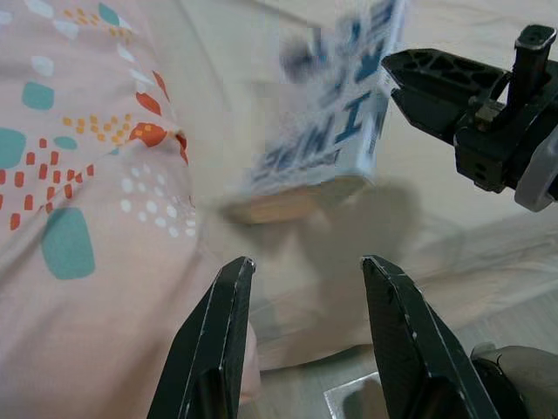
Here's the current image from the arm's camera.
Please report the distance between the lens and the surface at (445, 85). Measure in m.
0.194 m
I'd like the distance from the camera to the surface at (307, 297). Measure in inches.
11.5 in
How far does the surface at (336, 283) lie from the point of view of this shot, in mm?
294 mm
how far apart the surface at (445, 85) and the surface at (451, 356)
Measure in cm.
17.1 cm
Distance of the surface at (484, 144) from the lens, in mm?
175 mm
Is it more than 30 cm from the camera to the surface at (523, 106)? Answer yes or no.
no
